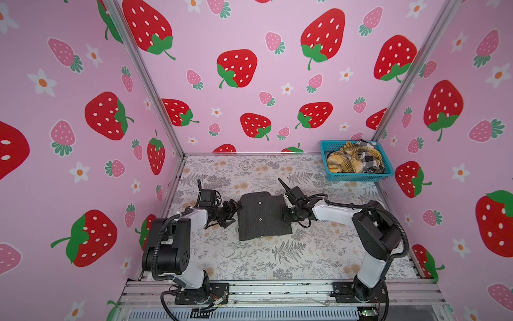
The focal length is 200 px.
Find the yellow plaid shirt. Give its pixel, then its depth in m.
(349, 158), 1.081 m
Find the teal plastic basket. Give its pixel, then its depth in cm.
(327, 146), 117.9 cm
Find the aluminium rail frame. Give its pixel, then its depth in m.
(138, 293), 0.766 m
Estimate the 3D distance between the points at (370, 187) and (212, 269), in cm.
90.3
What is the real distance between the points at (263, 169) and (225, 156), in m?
0.258
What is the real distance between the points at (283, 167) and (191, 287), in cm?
76.3
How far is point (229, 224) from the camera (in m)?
0.919
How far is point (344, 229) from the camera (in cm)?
92.5
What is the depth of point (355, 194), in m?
1.048
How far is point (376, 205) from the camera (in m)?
0.526
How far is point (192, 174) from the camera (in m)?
1.136
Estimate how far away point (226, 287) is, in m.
0.763
